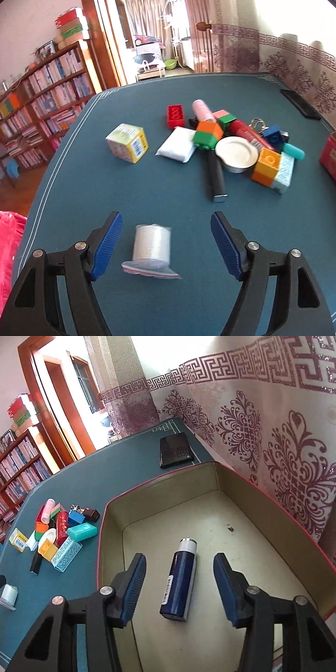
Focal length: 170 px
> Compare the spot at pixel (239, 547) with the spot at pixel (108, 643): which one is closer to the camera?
spot at pixel (108, 643)
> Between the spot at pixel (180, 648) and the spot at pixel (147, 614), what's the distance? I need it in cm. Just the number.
5
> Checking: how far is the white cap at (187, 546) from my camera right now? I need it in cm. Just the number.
17
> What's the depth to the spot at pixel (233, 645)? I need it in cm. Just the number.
11
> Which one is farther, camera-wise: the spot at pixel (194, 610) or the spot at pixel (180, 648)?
spot at pixel (194, 610)
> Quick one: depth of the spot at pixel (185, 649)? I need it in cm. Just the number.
12
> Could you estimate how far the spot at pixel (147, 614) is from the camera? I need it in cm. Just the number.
15
